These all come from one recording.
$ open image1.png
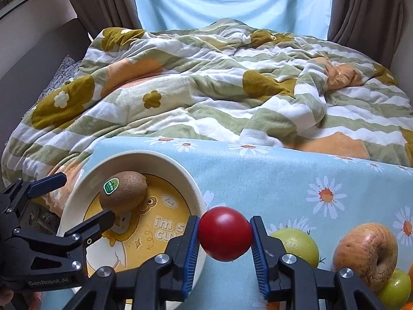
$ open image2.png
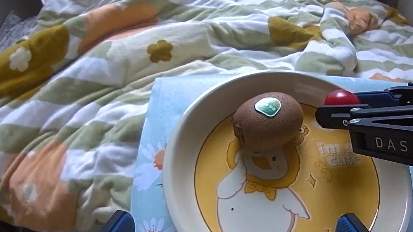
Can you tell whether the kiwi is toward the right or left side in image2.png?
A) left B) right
B)

